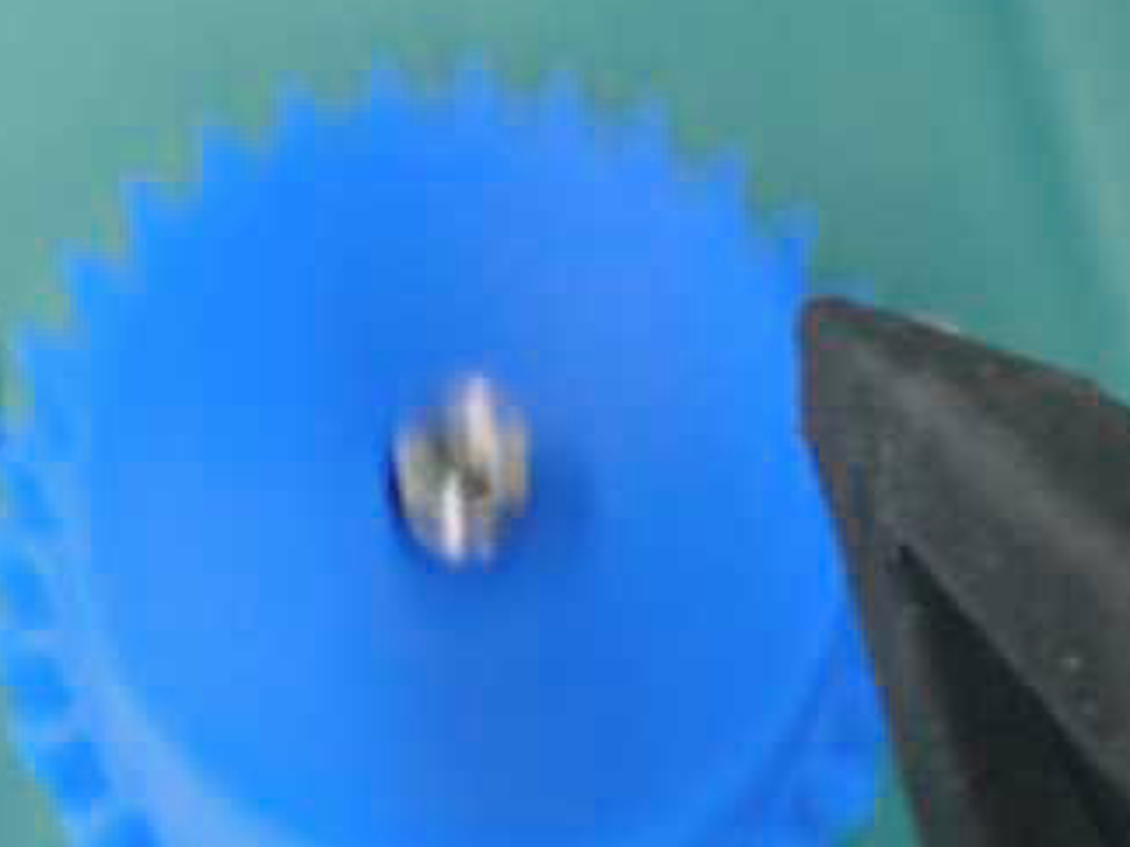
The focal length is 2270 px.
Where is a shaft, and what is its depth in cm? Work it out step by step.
Pixel: (463, 467)
Edges: (460, 379), (460, 568)
Apparent span = 568 - 379 = 189 px
Physical span ≈ 1.7 cm
Depth = focal length · physical span / apparent span = 2270 · 1.7 / 189 = 20.4 cm
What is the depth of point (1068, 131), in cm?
23.8
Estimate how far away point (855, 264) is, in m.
0.23
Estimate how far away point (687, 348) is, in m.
0.20
